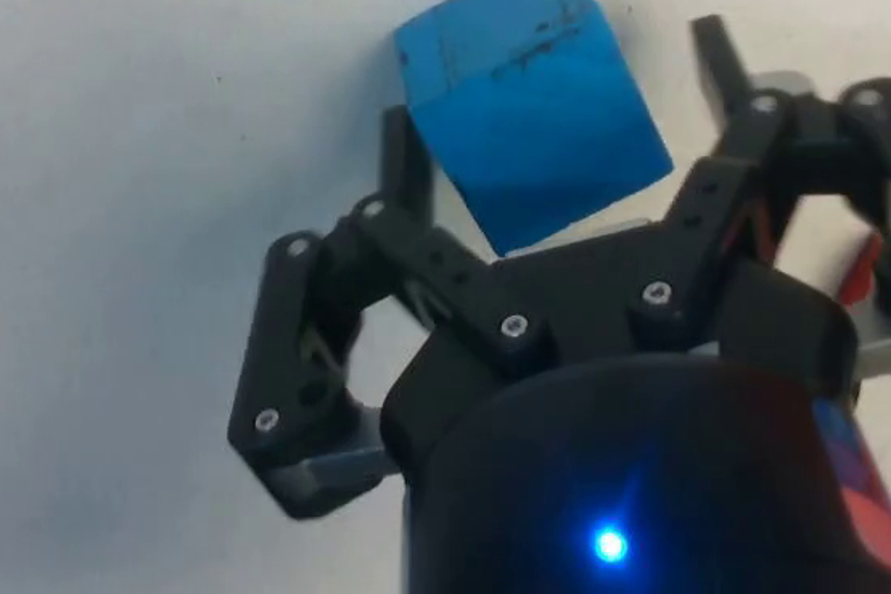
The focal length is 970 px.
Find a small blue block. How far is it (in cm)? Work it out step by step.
Pixel: (528, 107)
Endpoints: (430, 148), (620, 53)
Size in pixels = √((620 − 430)² + (148 − 53)²) = 212 px
Actual size ≈ 4.5 cm
Distance = focal length × actual size / size in pixels = 970 × 4.5 / 212 = 20.6 cm
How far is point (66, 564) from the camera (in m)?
0.366
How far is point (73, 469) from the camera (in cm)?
34.1
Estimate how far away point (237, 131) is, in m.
0.278
